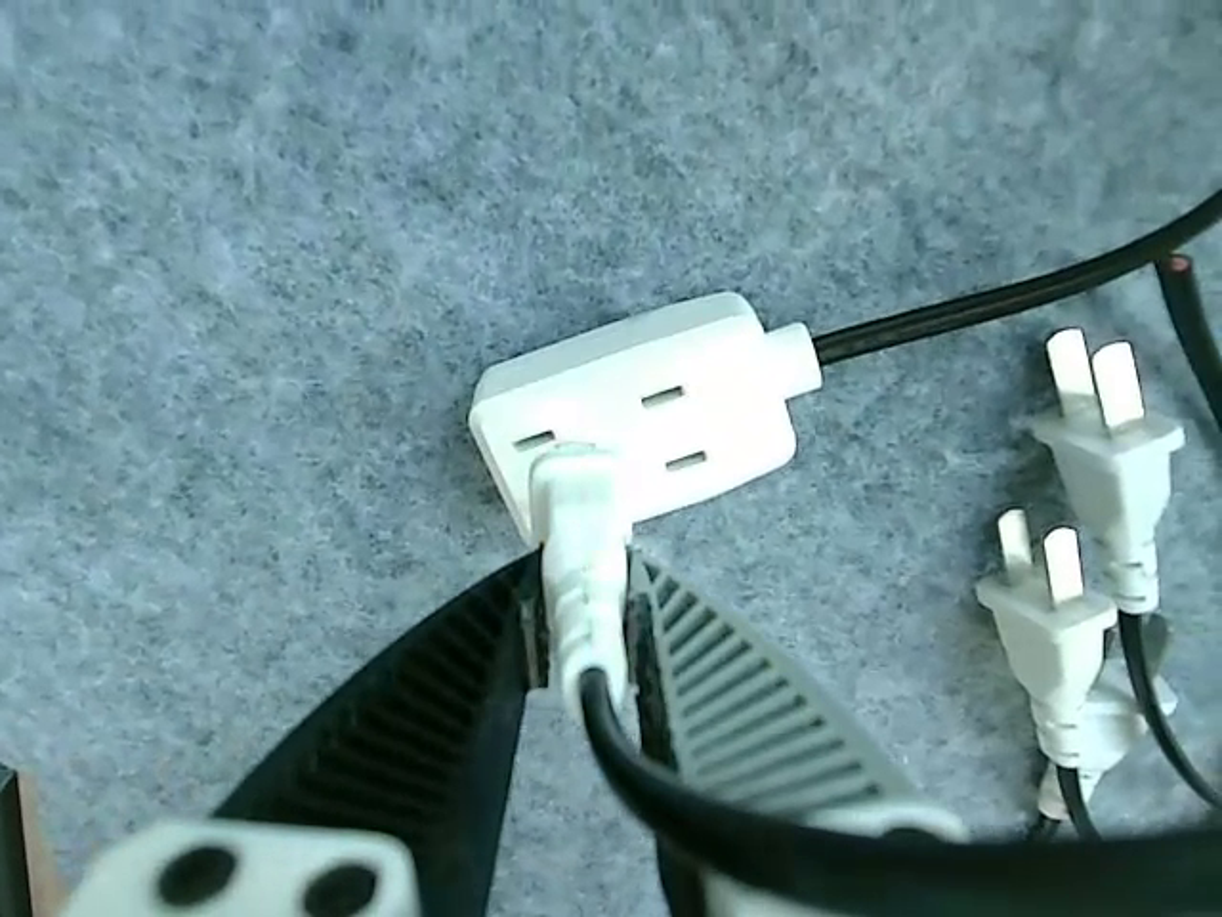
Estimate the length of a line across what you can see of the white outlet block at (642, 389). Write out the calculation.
Real size ≈ 3.3 cm
Endpoints: (620, 322), (681, 507)
Apparent size = √((681 − 620)² + (507 − 322)²) = 195 px
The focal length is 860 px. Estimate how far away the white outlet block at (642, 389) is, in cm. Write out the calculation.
Distance from the camera = focal length × real size ÷ apparent size = 860 × 3.3 ÷ 195 = 14.6 cm
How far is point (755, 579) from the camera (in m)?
0.17
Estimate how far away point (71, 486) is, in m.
0.16
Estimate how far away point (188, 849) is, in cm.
7.2
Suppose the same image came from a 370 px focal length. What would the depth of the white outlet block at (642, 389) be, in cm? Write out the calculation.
Distance from the camera = focal length × real size ÷ apparent size = 370 × 3.3 ÷ 195 = 6.3 cm
